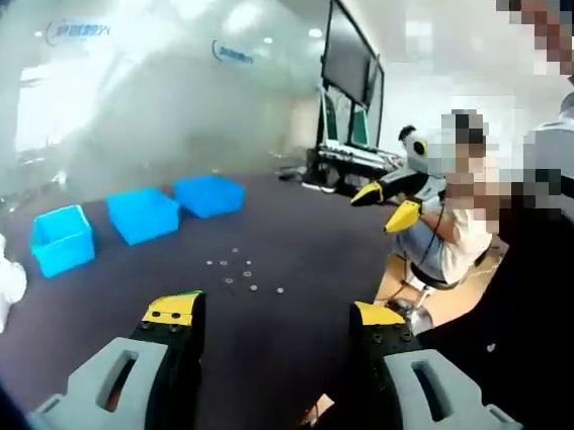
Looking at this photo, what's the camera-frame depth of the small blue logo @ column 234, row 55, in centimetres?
Somewhere near 68.6 centimetres.

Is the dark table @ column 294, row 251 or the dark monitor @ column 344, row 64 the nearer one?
The dark table is closest.

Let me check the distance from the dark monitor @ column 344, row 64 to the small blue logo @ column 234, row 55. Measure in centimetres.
My estimate is 46.6 centimetres.

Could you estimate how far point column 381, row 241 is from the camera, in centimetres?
About 44.1 centimetres from the camera.

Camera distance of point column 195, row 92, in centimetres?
Point column 195, row 92 sits about 63.4 centimetres away.

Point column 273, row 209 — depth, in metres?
Estimated at 0.563 metres.

